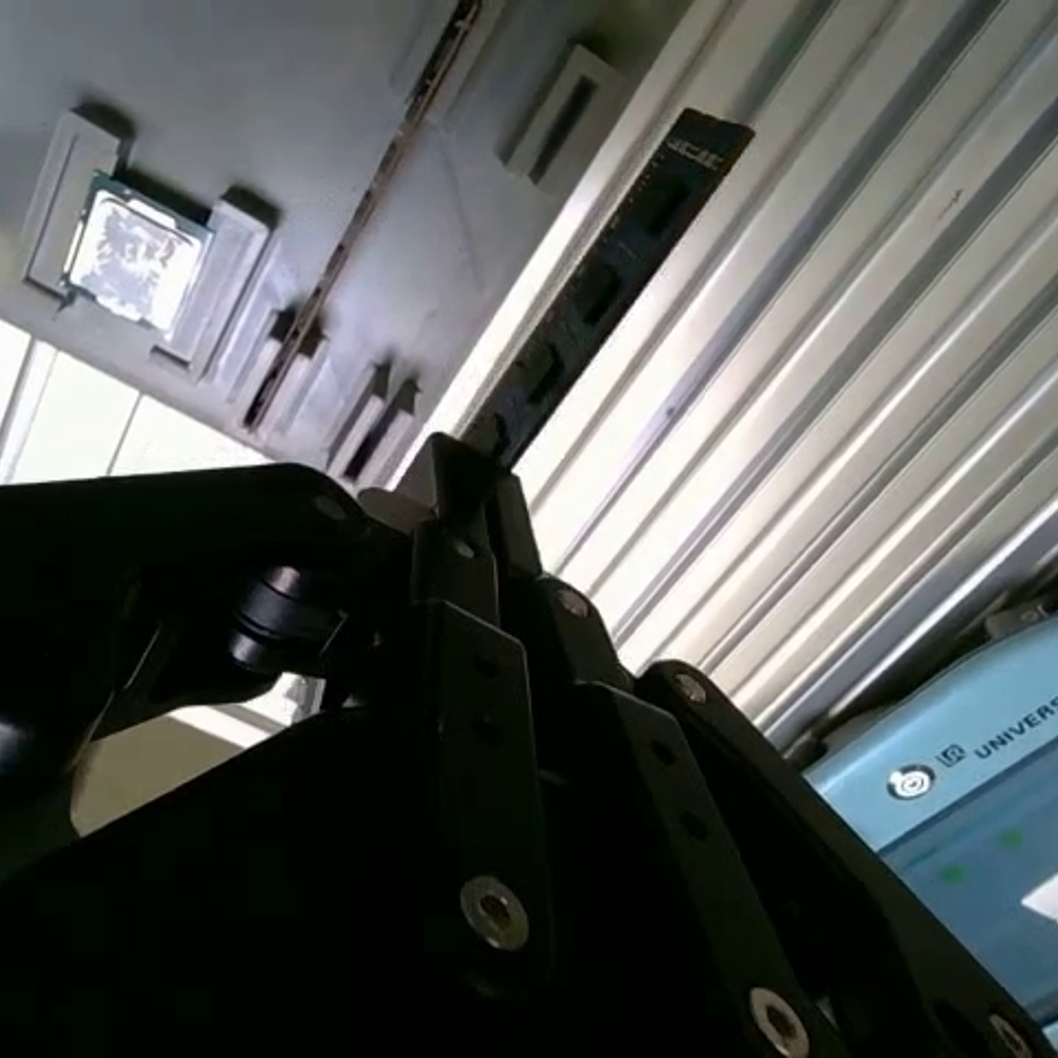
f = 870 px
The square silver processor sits 10 inches from the camera.
